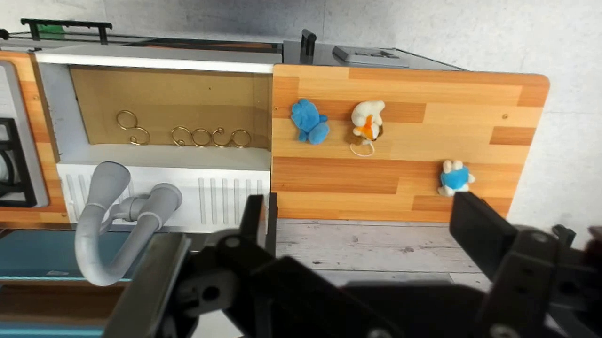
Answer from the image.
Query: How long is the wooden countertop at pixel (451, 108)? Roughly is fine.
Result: ~42 cm.
